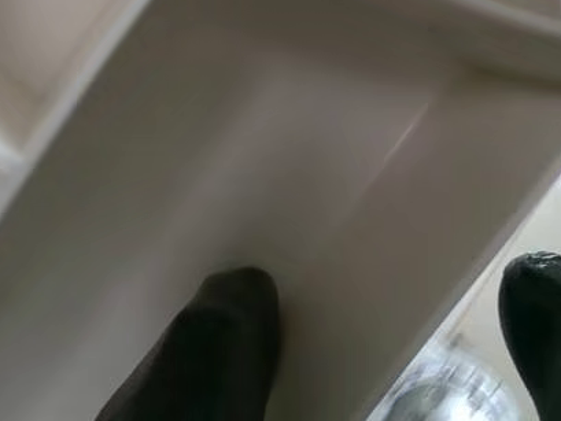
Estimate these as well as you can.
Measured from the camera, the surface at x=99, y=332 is 10.1 cm away.
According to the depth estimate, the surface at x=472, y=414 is 19.3 cm from the camera.
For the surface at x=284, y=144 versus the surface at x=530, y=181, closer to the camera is the surface at x=530, y=181.
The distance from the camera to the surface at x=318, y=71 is 10.2 cm.
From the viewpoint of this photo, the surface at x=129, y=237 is 9.9 cm away.
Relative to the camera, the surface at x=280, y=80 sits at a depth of 10.0 cm.
